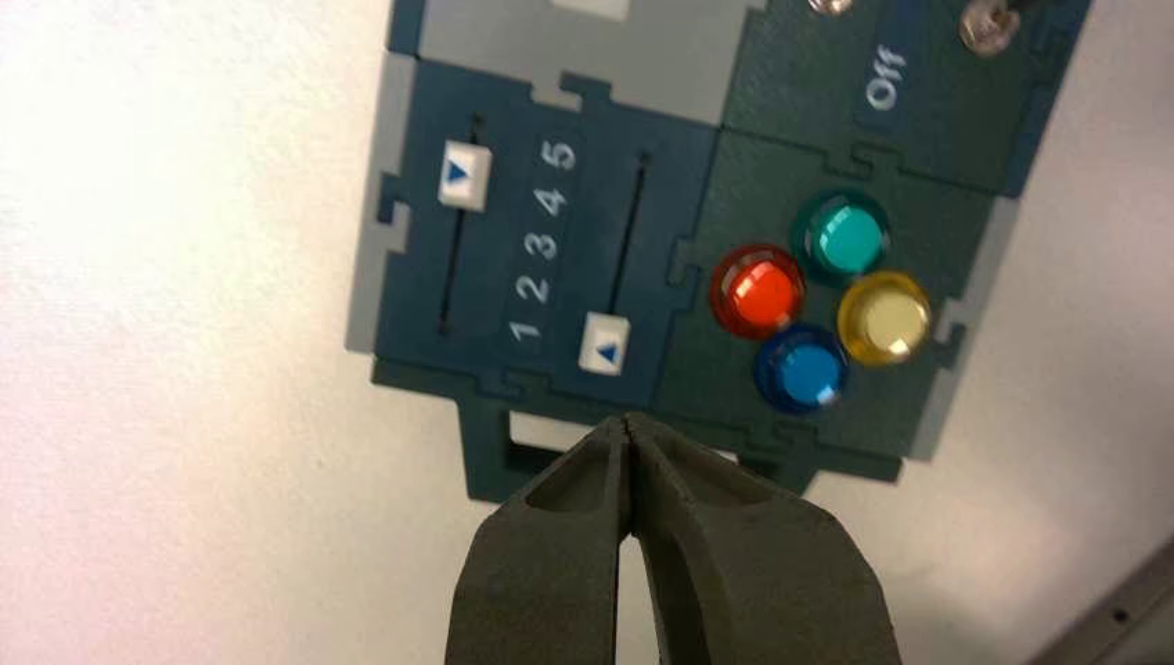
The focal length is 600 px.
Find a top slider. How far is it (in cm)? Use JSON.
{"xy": [458, 175], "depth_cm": 18.1}
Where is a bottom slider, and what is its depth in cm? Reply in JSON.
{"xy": [605, 342], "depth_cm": 19.5}
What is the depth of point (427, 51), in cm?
18.7
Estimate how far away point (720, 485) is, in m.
0.095
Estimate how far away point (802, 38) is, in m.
0.190
